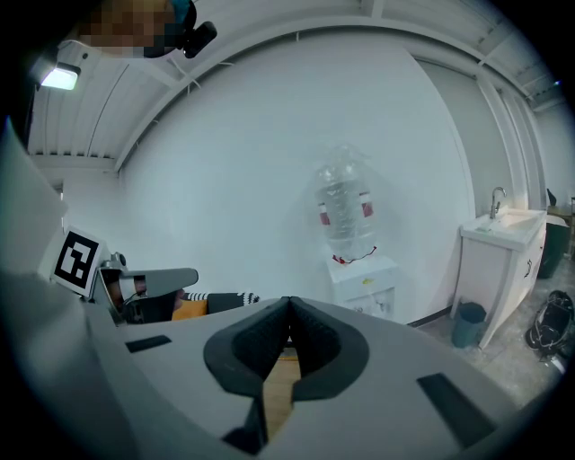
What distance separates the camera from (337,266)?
631 mm

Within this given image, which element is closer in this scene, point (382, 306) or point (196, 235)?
point (382, 306)

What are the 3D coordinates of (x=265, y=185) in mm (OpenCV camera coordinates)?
(-156, -293, 833)

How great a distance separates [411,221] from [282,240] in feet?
2.720

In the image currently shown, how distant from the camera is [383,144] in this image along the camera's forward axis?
64.4 centimetres

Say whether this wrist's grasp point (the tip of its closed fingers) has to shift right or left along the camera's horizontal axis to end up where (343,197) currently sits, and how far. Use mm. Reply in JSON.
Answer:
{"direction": "right", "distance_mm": 225}

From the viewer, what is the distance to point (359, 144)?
2.220 ft

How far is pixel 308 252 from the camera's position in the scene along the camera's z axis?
33.23 inches

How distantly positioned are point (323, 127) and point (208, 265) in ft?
4.393

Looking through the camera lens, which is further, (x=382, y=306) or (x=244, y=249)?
(x=244, y=249)

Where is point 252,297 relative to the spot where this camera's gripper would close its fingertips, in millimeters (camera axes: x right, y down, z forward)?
(-276, 457, 856)

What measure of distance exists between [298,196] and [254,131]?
555mm

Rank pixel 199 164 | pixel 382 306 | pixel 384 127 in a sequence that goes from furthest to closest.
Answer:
pixel 199 164
pixel 384 127
pixel 382 306

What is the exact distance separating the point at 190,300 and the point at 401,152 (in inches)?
81.31

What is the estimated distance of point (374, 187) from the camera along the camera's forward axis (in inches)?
27.57

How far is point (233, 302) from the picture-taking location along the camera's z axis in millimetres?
969

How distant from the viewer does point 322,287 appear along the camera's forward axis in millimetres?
862

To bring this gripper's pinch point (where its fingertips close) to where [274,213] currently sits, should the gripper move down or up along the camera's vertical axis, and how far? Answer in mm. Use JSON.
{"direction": "up", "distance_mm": 167}

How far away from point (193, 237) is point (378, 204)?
1409mm

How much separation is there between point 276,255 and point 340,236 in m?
0.474

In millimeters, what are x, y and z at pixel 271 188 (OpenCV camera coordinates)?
(-114, -272, 828)

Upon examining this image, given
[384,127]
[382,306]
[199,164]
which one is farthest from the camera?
[199,164]

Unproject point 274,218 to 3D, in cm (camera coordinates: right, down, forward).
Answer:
(-9.8, -8.1, 85.5)

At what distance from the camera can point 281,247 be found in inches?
34.54

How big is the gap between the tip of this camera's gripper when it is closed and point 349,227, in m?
0.502

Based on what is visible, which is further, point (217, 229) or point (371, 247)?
point (217, 229)

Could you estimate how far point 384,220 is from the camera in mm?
716
